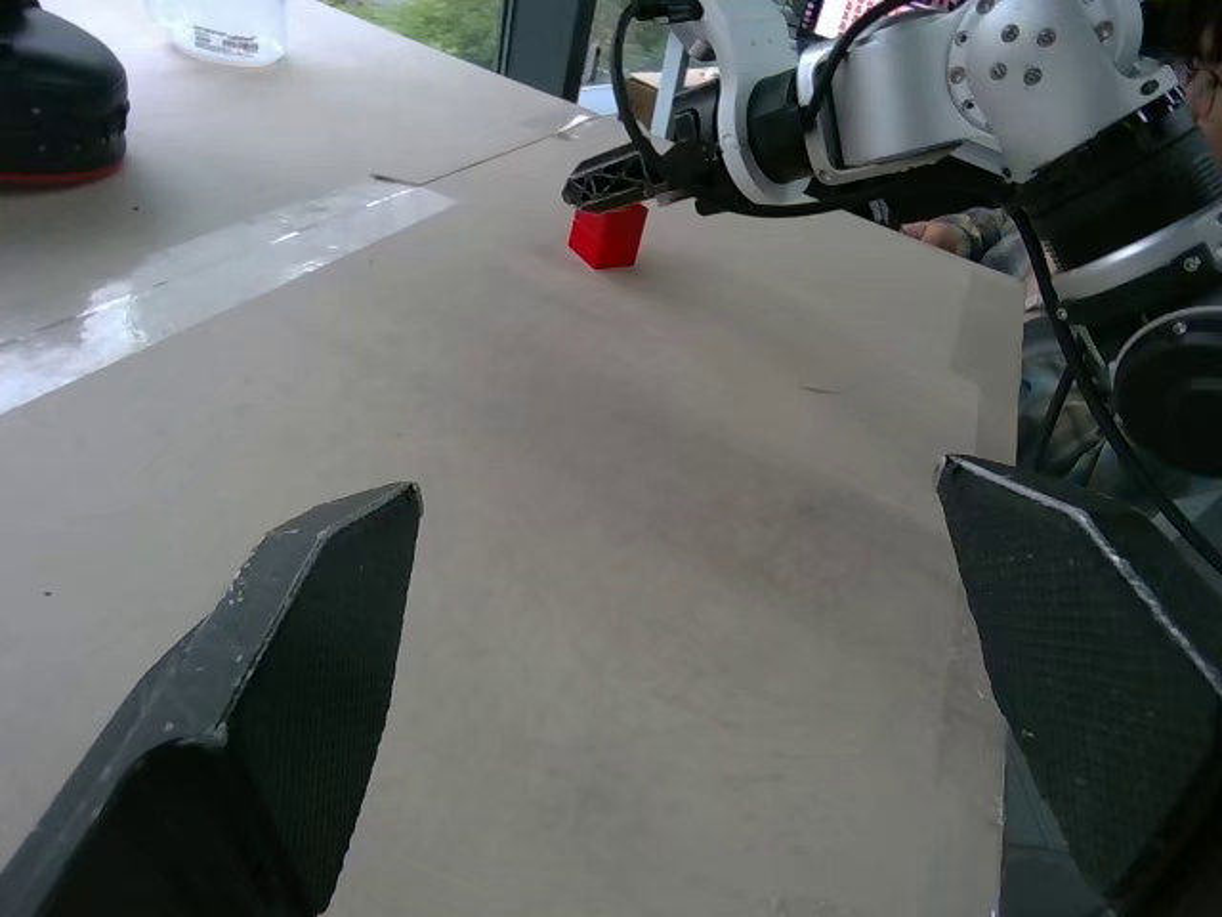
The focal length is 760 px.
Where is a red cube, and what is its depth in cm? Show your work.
Pixel: (604, 239)
Endpoints: (569, 236), (640, 236)
Apparent size = 640 − 569 = 71 px
Actual size ≈ 4.1 cm
Distance = focal length × actual size / apparent size = 760 × 4.1 / 71 = 43.9 cm
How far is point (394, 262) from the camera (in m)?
0.394
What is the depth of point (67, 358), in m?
0.284
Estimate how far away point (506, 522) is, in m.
0.271
